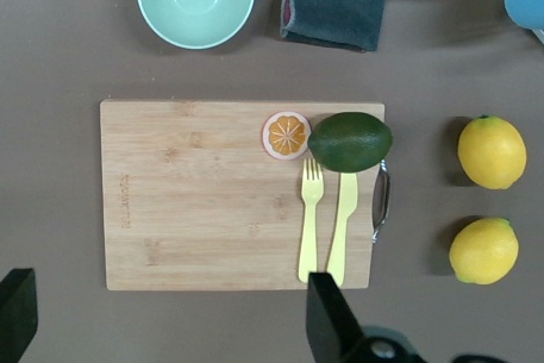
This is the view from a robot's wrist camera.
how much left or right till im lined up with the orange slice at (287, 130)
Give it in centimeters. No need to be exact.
11 centimeters right.
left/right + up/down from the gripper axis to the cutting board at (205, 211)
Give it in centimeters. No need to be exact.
1 centimeter right, 10 centimeters down.
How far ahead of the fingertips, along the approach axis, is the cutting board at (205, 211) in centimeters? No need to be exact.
38 centimeters.
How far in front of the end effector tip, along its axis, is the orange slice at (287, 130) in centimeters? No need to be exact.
37 centimeters.
